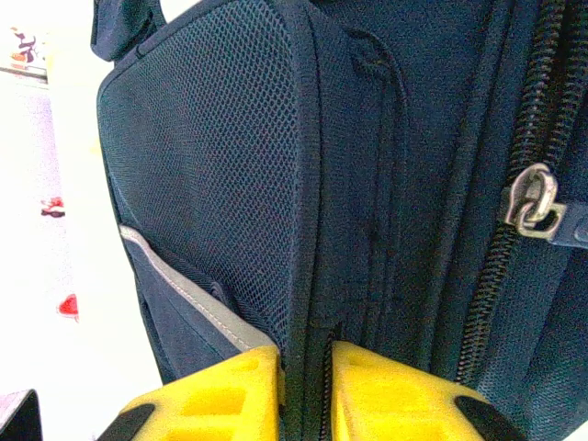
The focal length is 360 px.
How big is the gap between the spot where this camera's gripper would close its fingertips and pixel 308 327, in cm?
1.6

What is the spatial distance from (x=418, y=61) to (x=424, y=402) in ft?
0.251

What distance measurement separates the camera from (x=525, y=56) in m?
0.084

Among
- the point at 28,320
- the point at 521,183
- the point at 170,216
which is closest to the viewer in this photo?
the point at 521,183

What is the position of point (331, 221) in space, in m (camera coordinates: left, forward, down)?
(-0.008, 0.080, 0.000)

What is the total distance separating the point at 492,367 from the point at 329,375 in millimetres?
52

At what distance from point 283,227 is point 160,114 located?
0.087 m

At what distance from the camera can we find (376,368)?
0.075 meters

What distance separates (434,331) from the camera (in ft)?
0.339

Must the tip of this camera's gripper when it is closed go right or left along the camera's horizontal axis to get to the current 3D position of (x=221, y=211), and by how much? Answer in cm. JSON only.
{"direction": "left", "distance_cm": 2.6}

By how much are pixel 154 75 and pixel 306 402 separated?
5.06 inches

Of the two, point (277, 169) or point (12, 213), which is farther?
point (12, 213)

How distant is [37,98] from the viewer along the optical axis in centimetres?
63.2

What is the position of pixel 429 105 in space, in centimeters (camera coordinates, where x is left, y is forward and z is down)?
(-3.4, 9.1, -3.0)

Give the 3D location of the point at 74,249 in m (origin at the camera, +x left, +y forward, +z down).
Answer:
(0.342, 0.546, 0.044)

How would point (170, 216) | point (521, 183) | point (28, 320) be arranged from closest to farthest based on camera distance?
1. point (521, 183)
2. point (170, 216)
3. point (28, 320)

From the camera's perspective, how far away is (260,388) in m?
0.068

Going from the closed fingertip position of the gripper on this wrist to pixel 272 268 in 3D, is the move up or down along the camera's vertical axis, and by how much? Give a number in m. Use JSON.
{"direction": "up", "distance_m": 0.024}

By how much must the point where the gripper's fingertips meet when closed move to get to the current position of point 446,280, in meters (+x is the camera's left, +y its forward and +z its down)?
(-0.040, 0.008, -0.020)

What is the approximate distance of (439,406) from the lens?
6.0 centimetres

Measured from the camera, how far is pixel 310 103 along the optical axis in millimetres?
76

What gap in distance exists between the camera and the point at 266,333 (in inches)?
4.01

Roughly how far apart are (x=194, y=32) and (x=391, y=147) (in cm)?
6.9

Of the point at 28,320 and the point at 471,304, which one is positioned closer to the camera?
the point at 471,304

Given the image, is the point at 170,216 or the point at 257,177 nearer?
the point at 257,177

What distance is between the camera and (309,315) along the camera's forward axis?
8.2 centimetres

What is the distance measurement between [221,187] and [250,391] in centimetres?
6.4
